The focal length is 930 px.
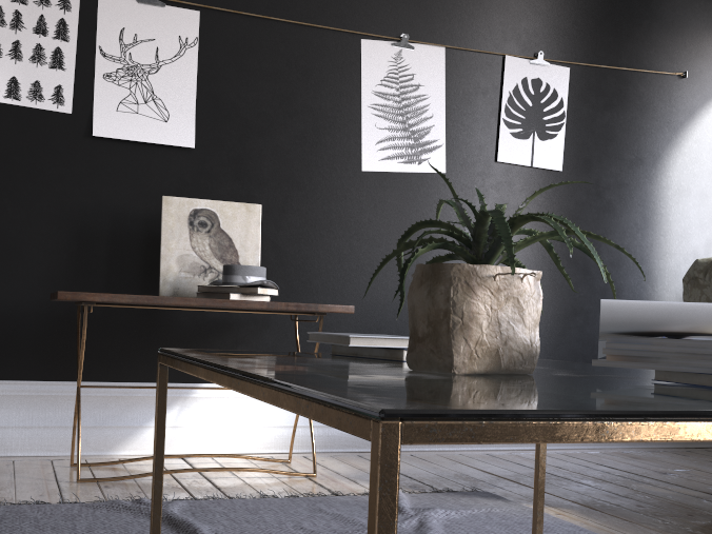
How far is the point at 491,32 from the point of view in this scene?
4994 millimetres

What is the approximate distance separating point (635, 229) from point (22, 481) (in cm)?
350

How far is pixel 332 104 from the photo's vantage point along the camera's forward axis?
15.3ft

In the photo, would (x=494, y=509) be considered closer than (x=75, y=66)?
Yes

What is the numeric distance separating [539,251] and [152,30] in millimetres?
2275

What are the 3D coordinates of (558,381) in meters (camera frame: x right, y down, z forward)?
(0.33, 0.19, 1.52)

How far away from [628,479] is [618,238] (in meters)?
1.63

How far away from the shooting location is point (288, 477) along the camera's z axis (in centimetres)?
380

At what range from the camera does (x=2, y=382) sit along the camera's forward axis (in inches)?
161

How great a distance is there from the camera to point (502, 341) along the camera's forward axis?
163 cm

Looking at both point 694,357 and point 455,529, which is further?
point 455,529

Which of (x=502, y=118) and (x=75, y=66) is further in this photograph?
(x=502, y=118)

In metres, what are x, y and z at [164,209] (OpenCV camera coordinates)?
(-0.82, -0.25, 4.07)

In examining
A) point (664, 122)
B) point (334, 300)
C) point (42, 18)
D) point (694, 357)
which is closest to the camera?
point (694, 357)

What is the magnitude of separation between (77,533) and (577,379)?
5.55 feet

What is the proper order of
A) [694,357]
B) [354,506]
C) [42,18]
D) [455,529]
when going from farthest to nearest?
[42,18] > [354,506] > [455,529] > [694,357]

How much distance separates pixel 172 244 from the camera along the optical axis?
4.06 meters

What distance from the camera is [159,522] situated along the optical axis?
7.31ft

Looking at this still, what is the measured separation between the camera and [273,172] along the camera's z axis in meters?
4.55

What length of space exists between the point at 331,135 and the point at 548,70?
51.5 inches

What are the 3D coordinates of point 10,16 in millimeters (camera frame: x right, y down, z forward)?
(-1500, -1084, 4162)

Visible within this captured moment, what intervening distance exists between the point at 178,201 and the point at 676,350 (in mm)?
2922

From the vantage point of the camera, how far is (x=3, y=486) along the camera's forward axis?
133 inches
